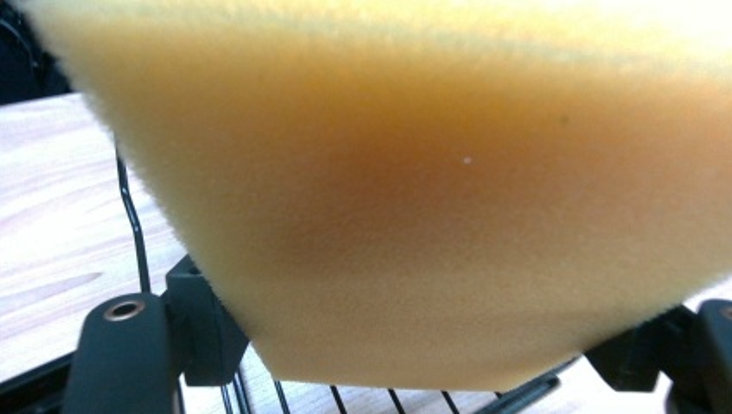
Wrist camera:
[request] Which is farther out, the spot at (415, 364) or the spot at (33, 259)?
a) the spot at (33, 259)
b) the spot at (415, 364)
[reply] a) the spot at (33, 259)
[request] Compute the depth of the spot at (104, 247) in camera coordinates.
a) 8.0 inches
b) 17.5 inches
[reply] a) 8.0 inches
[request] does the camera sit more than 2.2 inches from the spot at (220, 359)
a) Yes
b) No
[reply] a) Yes
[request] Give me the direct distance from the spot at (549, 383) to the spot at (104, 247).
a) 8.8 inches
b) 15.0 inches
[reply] a) 8.8 inches
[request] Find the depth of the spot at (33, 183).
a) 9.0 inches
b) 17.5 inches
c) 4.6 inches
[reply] a) 9.0 inches
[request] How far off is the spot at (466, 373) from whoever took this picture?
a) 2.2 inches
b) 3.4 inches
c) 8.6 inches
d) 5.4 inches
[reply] b) 3.4 inches
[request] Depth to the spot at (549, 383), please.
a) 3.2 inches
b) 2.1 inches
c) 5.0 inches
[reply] c) 5.0 inches
